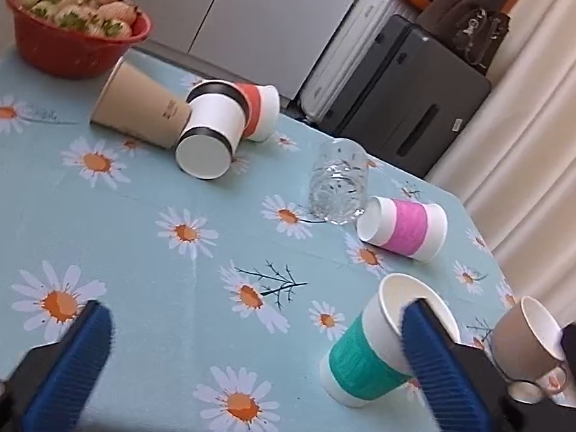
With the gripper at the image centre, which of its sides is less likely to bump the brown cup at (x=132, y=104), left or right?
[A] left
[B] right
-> B
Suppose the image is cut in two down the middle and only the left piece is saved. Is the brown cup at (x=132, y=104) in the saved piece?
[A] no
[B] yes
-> B
